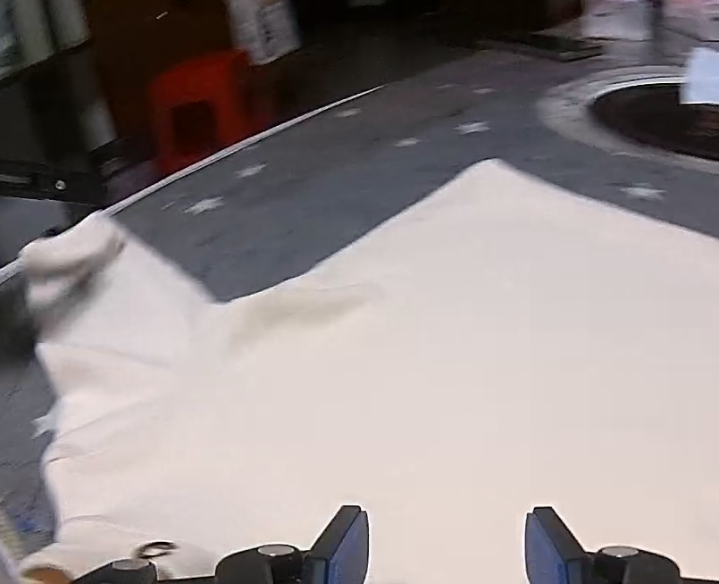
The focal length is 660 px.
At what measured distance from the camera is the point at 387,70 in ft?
11.655

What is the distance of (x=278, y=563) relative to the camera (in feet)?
0.308

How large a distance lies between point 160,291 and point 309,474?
15.5 centimetres

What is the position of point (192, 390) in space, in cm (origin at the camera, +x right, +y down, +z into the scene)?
(-7.2, 4.1, 27.6)

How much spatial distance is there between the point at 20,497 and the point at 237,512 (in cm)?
11.2

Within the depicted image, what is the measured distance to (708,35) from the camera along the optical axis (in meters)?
0.760

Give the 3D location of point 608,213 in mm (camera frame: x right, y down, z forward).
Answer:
(137, -46, 350)

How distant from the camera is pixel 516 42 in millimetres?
784

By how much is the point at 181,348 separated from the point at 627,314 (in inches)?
7.96

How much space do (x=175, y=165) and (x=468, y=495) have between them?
200.9cm

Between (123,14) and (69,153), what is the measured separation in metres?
0.529

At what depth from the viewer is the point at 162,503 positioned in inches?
8.75

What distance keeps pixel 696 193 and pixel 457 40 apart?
379.3cm

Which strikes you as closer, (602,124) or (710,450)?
(710,450)

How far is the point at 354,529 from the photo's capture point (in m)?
0.119

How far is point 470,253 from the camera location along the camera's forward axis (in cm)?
33.7

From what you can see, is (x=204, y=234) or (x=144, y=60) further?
(x=144, y=60)

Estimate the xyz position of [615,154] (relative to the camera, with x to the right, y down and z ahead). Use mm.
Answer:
(182, -103, 448)

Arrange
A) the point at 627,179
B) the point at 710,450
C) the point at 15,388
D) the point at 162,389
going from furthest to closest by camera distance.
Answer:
the point at 627,179 > the point at 15,388 > the point at 162,389 > the point at 710,450

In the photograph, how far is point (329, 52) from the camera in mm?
4176

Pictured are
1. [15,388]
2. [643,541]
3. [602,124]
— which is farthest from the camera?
[602,124]

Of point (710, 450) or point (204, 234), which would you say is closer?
point (710, 450)

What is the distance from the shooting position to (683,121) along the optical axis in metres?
0.508
